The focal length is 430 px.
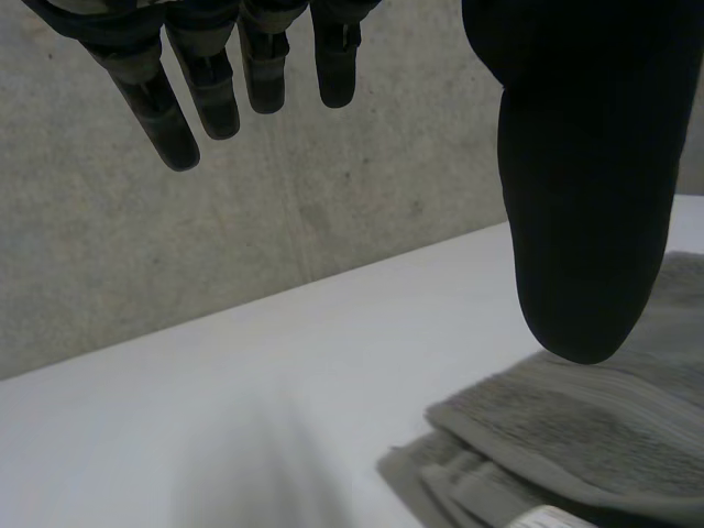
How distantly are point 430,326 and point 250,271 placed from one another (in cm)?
31.8

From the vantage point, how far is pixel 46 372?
0.56 metres

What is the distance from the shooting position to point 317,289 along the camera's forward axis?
0.66m

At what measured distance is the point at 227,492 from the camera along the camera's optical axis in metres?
0.29

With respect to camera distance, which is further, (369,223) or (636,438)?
(369,223)

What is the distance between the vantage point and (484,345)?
0.40 meters

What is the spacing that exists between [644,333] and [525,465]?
0.618 feet

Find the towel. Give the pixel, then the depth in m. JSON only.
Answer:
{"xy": [594, 429], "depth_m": 0.271}

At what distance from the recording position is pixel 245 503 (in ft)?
0.92

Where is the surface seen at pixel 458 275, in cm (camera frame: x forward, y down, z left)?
(59.2, 1.1, -14.4)

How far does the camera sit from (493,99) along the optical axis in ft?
2.49

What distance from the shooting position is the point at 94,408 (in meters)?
0.44

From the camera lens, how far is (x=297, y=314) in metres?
0.58

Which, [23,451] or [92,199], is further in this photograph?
[92,199]

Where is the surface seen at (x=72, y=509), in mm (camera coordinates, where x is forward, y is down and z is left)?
(308, 174, 202)

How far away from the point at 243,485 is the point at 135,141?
47.0 centimetres

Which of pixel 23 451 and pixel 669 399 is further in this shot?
pixel 23 451

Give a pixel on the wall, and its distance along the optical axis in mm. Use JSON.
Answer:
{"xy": [286, 220], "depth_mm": 667}

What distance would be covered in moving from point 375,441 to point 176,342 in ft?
1.19
